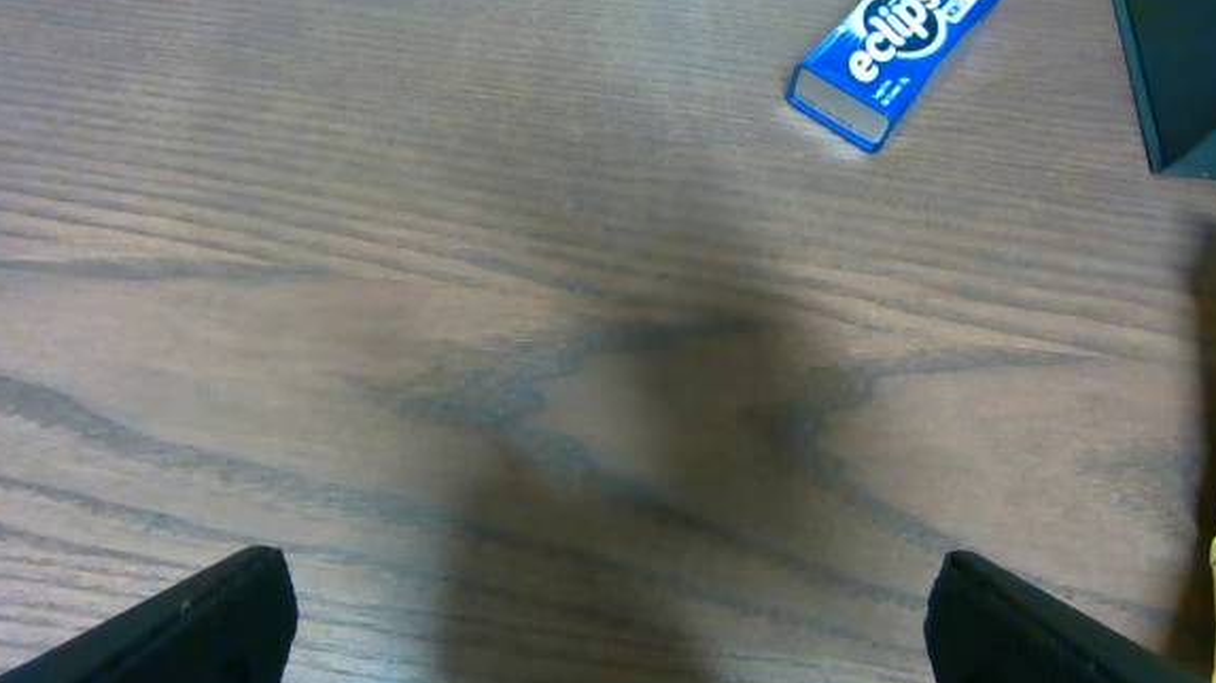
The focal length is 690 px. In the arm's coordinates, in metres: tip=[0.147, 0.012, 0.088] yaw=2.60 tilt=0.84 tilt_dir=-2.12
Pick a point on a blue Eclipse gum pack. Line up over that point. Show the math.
Blue Eclipse gum pack: pixel (858, 83)
Going straight down, the gripper lands at: (600, 602)
Gap right in the picture ≈ 0.084 m
Gap up in the picture ≈ 0.160 m
Picture right, in the arm's axes = (cos(yaw), sin(yaw)) = (cos(2.60), sin(2.60)) = (-0.857, 0.516)
Picture up, in the arm's axes = (-sin(yaw), cos(yaw)) = (-0.516, -0.857)
Move = gap right × picture right + gap up × picture up = 0.084 × (-0.857, 0.516) + 0.160 × (-0.516, -0.857) = (-0.155, -0.094) m
Target = tip + move = (0.147, 0.012) + (-0.155, -0.094) = (-0.008, -0.082) m
Length of the move = √((-0.155)² + (-0.094)²) = 0.181 m
Lined up to begin with (within 0.02 m)? 0.181 ≥ 0.02, so no
